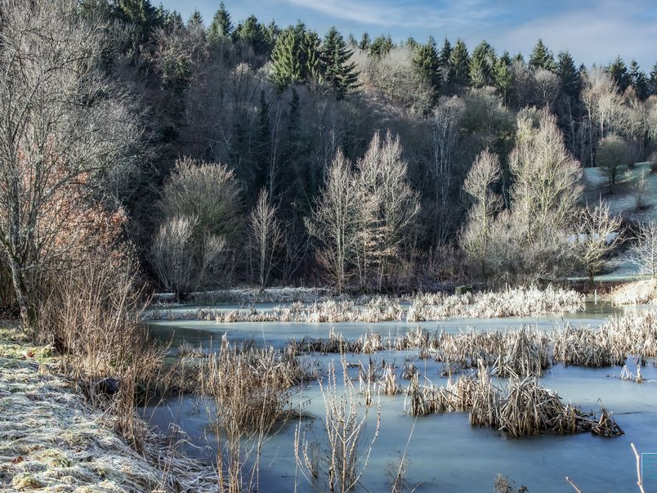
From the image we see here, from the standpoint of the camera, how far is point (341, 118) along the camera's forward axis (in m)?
41.1

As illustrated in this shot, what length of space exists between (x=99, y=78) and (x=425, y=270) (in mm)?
18765

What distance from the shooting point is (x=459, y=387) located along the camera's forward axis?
26.6ft

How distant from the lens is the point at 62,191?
51.0 feet

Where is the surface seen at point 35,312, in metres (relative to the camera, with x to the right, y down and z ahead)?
(-5.48, 1.24, 10.89)

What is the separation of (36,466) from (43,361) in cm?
455

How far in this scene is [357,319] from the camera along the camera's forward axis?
18788 millimetres

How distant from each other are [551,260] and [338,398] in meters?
21.5

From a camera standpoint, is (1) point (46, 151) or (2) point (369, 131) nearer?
(1) point (46, 151)

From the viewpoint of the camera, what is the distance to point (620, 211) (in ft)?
143

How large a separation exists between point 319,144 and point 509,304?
22498 millimetres

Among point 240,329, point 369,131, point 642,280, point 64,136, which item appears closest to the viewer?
point 64,136

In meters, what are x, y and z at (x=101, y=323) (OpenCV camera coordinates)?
(-3.36, 1.14, 8.69)

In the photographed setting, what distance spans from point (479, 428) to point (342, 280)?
21.5 m

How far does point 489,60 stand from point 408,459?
2289 inches

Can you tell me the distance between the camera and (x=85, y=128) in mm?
14788

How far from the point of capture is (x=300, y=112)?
132 ft

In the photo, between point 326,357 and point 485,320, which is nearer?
point 326,357

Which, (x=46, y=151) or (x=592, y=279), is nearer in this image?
(x=46, y=151)

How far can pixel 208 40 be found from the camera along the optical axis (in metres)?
43.4

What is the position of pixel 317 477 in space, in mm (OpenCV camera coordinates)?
(-110, 2248, 5813)

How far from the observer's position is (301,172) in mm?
38818

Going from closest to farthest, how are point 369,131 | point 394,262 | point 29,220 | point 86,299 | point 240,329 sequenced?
point 86,299 → point 29,220 → point 240,329 → point 394,262 → point 369,131
